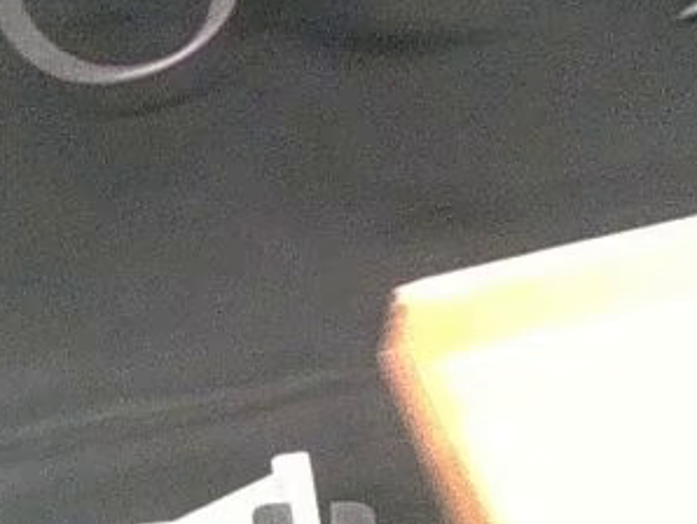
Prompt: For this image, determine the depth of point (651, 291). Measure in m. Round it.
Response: roughly 0.32 m

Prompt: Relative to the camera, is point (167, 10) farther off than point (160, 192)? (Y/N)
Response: Y

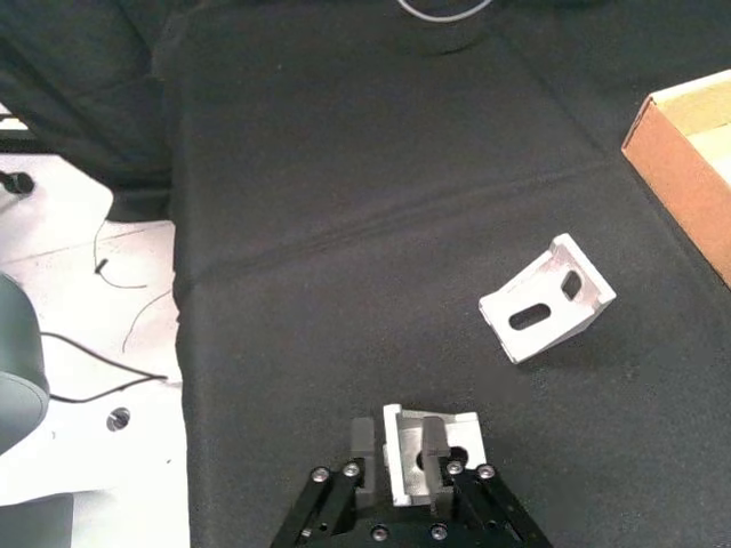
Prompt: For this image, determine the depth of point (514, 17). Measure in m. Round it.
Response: roughly 0.34 m

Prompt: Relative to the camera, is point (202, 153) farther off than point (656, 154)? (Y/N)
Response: Y

